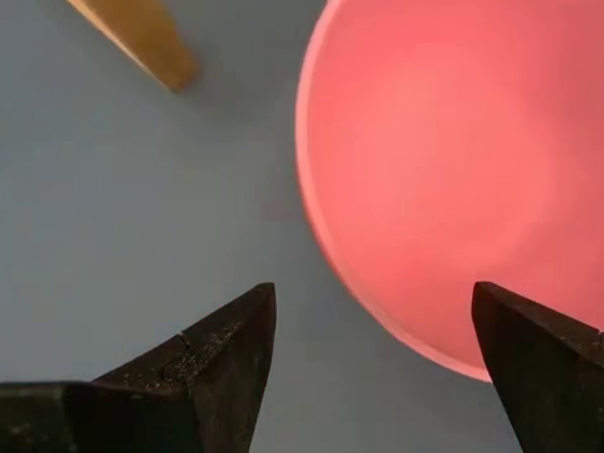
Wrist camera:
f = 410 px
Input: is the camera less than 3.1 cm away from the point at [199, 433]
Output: No
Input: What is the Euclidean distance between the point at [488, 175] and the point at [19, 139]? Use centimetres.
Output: Around 23.0 cm
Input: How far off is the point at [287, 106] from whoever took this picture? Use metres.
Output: Around 0.213 m
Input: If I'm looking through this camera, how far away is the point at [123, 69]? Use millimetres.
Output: Around 211 mm
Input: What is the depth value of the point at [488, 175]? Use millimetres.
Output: Around 194 mm
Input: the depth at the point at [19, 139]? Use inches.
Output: Around 8.2 in
